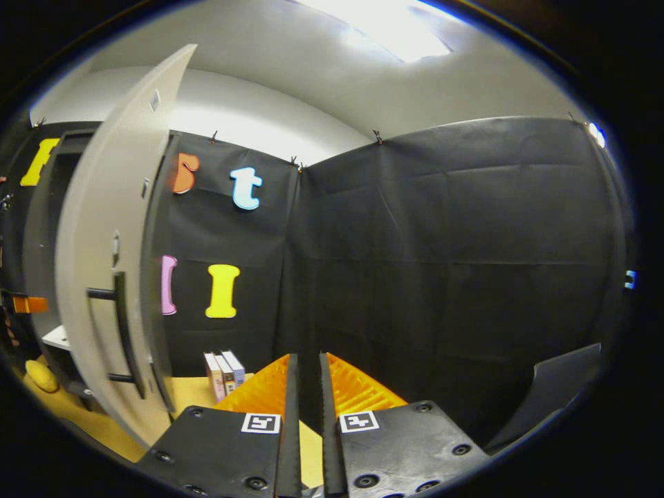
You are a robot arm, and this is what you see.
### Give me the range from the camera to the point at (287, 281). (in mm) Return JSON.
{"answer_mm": 1226}

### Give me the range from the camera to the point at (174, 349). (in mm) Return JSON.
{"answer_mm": 776}

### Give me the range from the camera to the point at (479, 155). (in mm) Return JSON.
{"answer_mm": 678}

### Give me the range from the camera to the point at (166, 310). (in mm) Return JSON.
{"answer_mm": 766}

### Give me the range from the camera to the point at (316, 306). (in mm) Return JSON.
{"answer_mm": 1069}

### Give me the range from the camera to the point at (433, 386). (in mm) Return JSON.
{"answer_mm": 626}

